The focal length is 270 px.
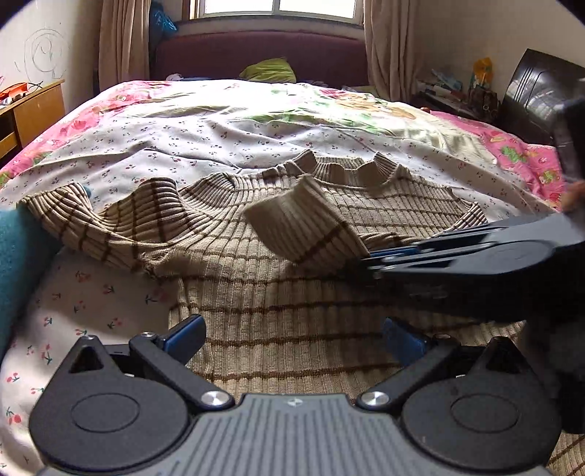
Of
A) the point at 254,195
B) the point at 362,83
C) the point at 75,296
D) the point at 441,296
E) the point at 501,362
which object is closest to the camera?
the point at 501,362

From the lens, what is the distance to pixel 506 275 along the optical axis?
7.1 cm

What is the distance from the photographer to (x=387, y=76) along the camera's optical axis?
1.546 m

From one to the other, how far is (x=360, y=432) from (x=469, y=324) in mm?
210

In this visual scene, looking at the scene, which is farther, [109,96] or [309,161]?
[109,96]

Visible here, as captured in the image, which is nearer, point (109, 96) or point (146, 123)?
point (146, 123)

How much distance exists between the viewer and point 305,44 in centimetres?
155.2

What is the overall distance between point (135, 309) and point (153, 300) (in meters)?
0.017

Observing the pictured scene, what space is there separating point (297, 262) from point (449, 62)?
225.6cm

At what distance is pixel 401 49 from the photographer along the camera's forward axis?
55.18 inches

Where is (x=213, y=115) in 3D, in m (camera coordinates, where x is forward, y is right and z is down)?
(0.524, -0.178, -0.304)

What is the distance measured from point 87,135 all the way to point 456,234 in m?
0.596

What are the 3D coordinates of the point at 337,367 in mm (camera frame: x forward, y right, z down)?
(172, 29, 76)

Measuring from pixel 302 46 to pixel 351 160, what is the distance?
71.60 inches

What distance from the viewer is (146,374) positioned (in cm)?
7.6

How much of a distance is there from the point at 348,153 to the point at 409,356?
0.419 m

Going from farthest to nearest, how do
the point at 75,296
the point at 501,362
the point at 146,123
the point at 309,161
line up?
the point at 146,123 > the point at 309,161 > the point at 75,296 > the point at 501,362

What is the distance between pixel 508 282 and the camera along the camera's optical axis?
7.1 centimetres

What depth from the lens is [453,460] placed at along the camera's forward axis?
0.035 m

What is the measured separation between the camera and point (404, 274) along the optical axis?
0.395ft

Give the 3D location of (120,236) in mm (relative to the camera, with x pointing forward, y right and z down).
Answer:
(193, -145, -15)

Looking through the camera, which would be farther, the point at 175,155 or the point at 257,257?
the point at 175,155

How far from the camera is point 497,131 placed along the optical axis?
77.1cm
